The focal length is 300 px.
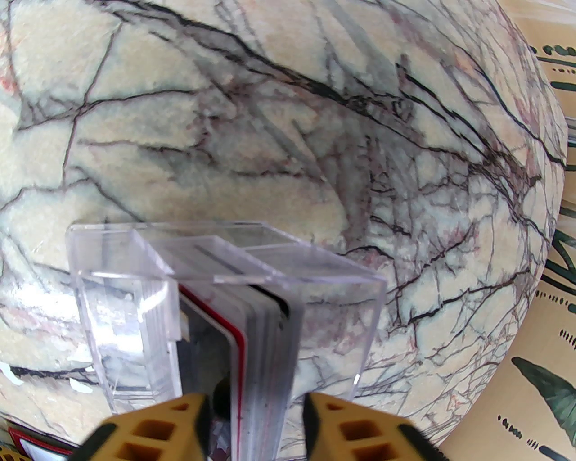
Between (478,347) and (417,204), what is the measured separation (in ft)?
0.801

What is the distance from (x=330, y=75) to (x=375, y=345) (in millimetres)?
176

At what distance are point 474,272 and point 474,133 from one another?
4.71 inches

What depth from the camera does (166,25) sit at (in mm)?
104

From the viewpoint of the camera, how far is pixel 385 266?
0.572ft

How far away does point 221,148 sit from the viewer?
0.128 m

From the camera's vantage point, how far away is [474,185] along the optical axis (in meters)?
0.184

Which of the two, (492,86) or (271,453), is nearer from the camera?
(271,453)

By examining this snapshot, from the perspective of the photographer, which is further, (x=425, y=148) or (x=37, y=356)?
(x=425, y=148)

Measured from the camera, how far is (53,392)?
13.5cm

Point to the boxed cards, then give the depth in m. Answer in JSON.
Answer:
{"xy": [266, 324], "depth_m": 0.078}

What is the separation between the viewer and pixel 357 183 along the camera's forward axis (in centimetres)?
15.2

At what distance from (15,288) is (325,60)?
0.646 feet

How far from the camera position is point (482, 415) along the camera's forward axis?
343mm

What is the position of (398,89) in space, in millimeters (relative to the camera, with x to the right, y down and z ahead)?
(79, -82, 144)

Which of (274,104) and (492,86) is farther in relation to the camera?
(492,86)

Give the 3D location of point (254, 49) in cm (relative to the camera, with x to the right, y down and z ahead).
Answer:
(-0.3, -8.3, 11.8)

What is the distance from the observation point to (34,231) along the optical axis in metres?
0.112
